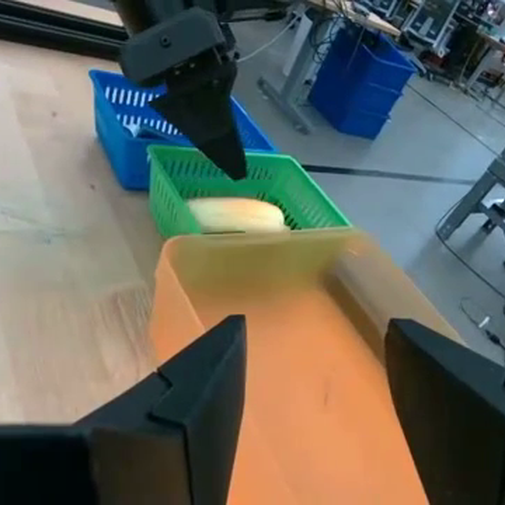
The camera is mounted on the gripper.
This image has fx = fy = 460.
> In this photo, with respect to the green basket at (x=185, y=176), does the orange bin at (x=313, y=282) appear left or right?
Right.
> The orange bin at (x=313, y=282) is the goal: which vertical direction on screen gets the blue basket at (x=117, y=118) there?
Down.
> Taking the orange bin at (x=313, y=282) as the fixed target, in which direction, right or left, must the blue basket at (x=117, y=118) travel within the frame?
Right.
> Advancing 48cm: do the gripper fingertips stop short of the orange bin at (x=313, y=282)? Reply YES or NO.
NO.
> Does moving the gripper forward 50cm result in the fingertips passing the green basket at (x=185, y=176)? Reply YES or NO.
YES.
